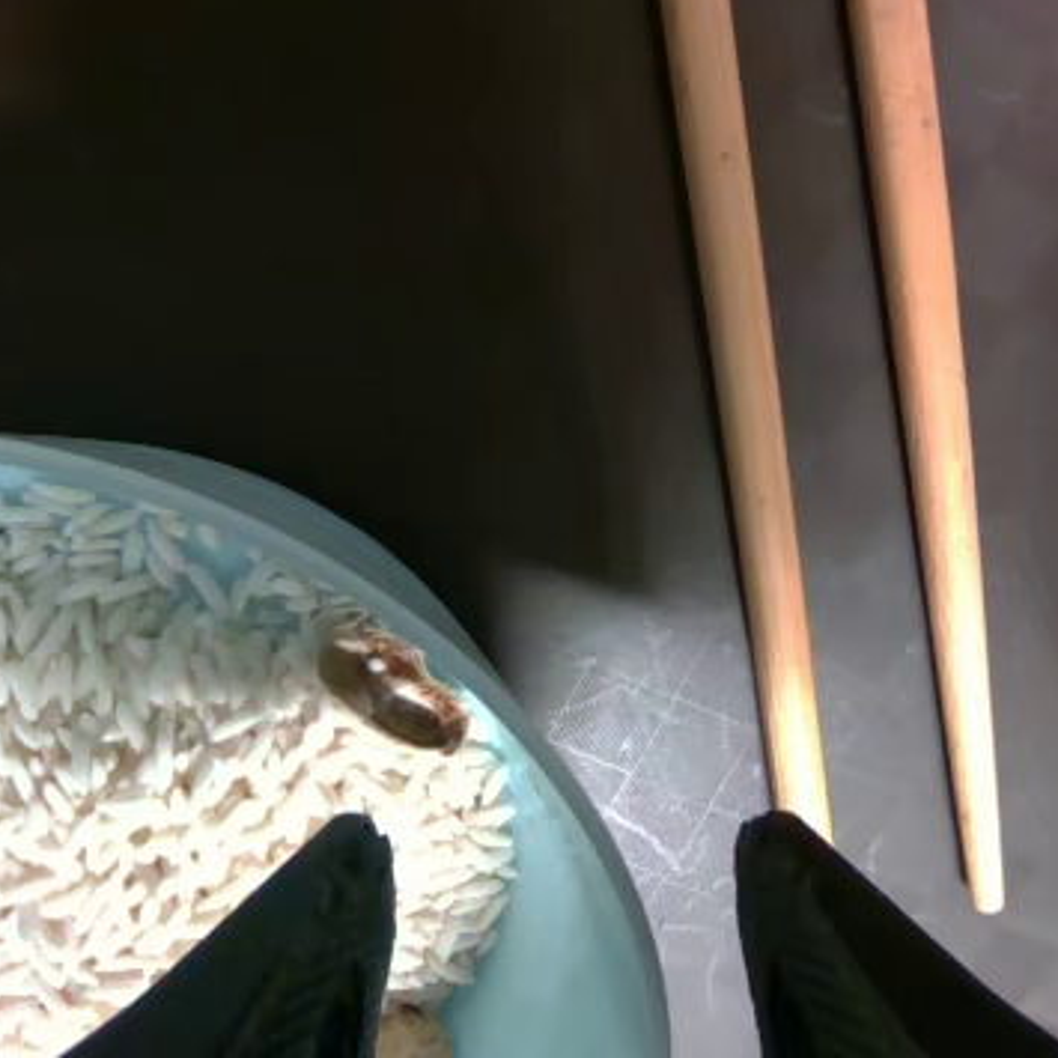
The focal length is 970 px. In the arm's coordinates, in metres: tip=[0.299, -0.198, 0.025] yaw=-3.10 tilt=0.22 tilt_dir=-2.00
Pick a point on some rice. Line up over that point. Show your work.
Rice: pixel (55, 746)
Spot straight below the gripper: (528, 739)
Offset right in the image: about -0.055 m
Offset up in the image: about 0.002 m
Image right, in the arm's axes = (cos(yaw), sin(yaw)) = (cos(-3.10), sin(-3.10)) = (-0.999, -0.042)
Image up, in the arm's axes = (-sin(yaw), cos(yaw)) = (0.042, -0.999)
Move = offset right * image right + offset up * image up = -0.055 * (-0.999, -0.042) + 0.002 * (0.042, -0.999) = (0.055, 0.000) m
New position = tip + move = (0.299, -0.198) + (0.055, 0.000) = (0.354, -0.198) m
Distance to move = sqrt(0.055^2 + 0.000^2) = 0.055 m
Lined up before the move (within 0.02 m)? 0.055 >= 0.02, so no
